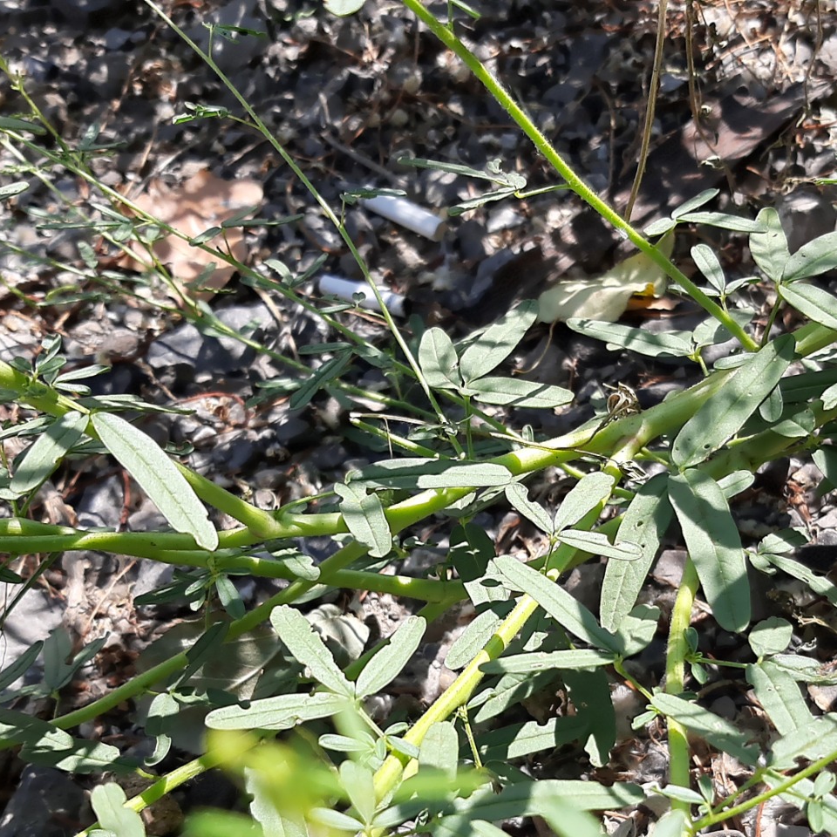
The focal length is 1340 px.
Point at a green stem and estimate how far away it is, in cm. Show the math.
Pixel: (678, 677)
Opposite edges: (677, 808), (687, 558)
Size in pixels = √((687 − 677)² + (808 − 558)²) = 250 px
Actual size ≈ 4.9 cm
Depth = focal length × actual size ÷ size in pixels = 1340 × 4.9 ÷ 250 = 26.3 cm
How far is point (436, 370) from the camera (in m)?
0.274
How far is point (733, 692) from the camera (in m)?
0.318
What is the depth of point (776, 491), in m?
0.347
